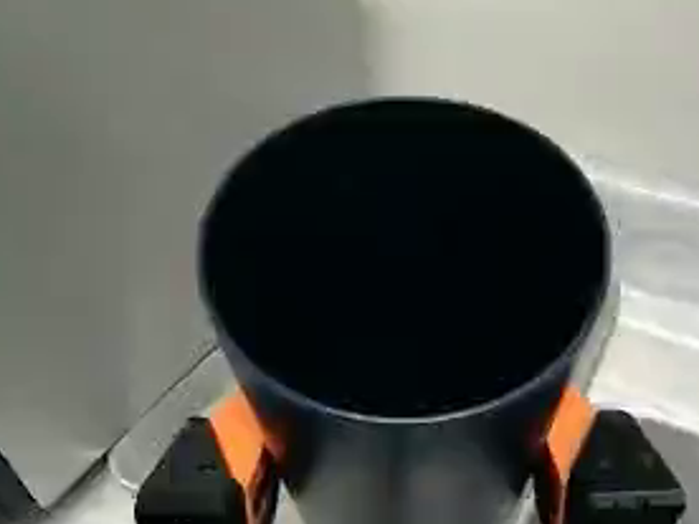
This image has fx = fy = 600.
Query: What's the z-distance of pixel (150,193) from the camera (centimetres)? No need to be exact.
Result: 31 cm
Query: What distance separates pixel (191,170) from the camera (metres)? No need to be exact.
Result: 0.33 m
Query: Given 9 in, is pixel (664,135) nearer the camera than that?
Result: no
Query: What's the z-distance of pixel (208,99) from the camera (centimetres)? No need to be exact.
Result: 33 cm
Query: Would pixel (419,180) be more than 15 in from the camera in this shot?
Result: no
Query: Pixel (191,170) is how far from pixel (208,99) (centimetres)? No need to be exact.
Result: 4 cm
